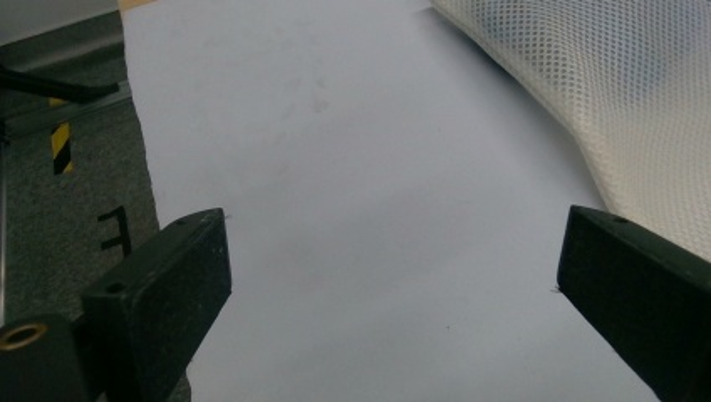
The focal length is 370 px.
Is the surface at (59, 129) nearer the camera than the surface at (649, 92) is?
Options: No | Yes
No

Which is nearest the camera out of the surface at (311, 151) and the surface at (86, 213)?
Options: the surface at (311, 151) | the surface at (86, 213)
the surface at (311, 151)

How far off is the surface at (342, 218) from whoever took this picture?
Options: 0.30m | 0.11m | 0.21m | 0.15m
0.21m

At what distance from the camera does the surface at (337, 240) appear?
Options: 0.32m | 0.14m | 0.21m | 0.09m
0.21m

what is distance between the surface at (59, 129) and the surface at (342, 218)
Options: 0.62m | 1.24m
1.24m

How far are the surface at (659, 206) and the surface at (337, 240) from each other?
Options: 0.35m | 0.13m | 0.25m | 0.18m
0.18m

